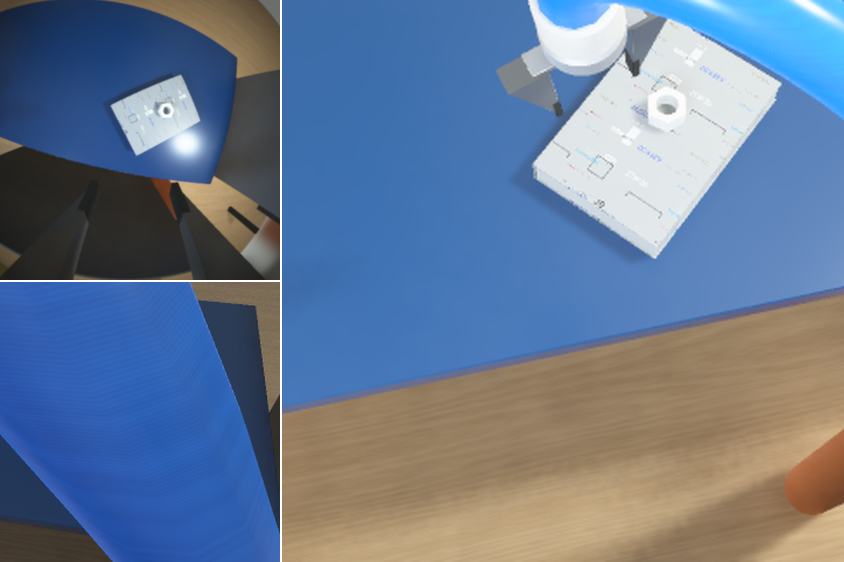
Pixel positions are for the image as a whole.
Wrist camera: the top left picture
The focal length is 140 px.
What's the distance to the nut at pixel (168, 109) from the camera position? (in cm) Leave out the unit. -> 37.9
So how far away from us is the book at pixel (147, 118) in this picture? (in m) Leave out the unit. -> 0.382
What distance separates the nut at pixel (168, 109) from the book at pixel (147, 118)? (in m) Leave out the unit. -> 0.067
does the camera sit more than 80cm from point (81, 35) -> No
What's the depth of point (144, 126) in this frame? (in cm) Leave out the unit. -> 38.4
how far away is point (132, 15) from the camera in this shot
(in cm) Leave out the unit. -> 34.2
